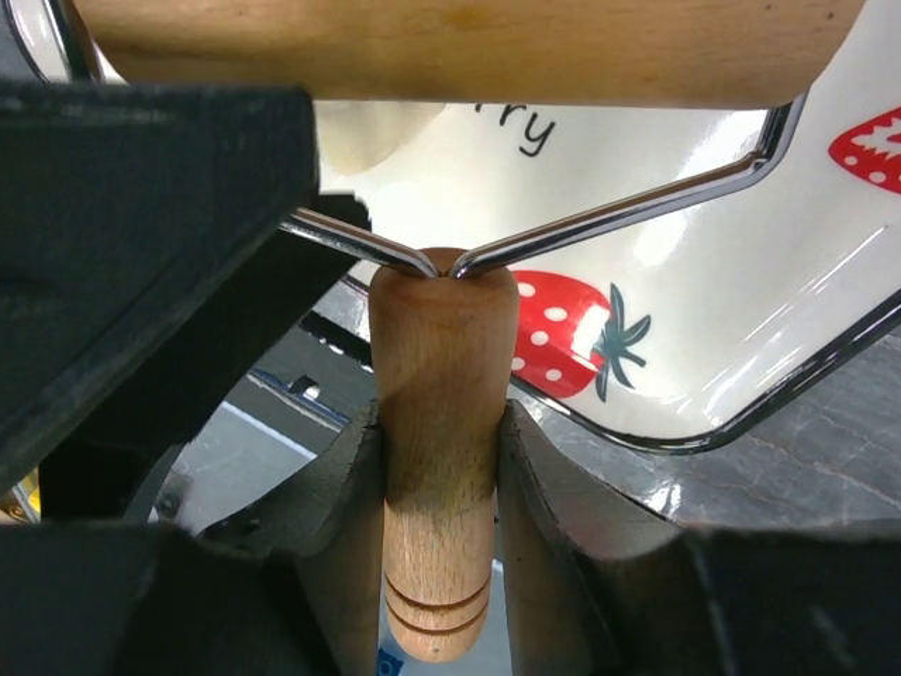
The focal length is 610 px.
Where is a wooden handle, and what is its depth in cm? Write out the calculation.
Location: (604, 52)
Edges: (106, 54), (832, 54)
Size in pixels = 832 - 106 = 726 px
Actual size ≈ 9.3 cm
Distance = focal length * actual size / size in pixels = 610 * 9.3 / 726 = 7.8 cm
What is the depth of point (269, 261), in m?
0.137
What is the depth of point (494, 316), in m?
0.109
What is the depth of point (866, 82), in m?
0.163
